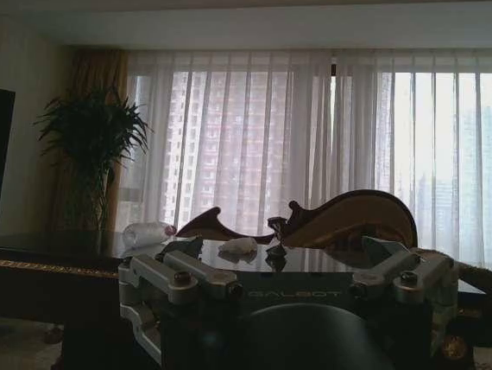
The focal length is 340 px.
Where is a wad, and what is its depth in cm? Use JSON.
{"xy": [238, 245], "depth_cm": 88.2}
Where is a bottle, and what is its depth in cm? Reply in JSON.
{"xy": [146, 232], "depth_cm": 86.6}
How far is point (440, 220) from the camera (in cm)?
270.0
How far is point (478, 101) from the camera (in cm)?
276.7
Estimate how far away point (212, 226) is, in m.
2.364
